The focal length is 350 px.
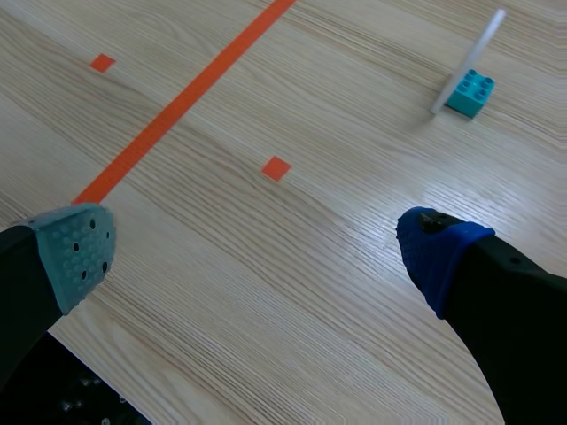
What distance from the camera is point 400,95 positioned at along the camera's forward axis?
1.132 feet

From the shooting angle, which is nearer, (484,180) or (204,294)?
(204,294)

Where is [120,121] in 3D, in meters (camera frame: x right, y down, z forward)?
(-0.162, -0.086, 0.330)

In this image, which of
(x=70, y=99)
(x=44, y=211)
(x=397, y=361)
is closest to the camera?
(x=397, y=361)

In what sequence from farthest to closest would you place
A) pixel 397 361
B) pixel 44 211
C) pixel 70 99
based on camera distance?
pixel 70 99, pixel 44 211, pixel 397 361

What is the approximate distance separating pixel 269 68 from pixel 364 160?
0.461 ft

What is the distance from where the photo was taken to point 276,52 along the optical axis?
36.5 cm

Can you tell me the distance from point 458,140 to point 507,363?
11.58 inches

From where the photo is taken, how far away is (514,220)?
0.295 metres

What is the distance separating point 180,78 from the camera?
35.0cm

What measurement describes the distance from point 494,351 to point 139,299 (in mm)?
253

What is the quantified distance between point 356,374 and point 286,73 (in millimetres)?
285

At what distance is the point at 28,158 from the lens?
0.314 meters

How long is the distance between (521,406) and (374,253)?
0.216m

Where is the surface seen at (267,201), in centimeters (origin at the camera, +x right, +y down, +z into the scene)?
(-1.8, -0.8, 30.0)

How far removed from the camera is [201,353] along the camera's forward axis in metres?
0.253

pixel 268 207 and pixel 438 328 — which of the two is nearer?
pixel 438 328

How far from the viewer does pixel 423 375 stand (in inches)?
9.78

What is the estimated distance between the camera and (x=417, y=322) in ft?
0.862

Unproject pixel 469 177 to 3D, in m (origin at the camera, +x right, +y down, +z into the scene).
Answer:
(0.162, -0.030, 0.311)

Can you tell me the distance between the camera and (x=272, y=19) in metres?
0.384

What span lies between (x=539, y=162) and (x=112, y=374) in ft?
1.314
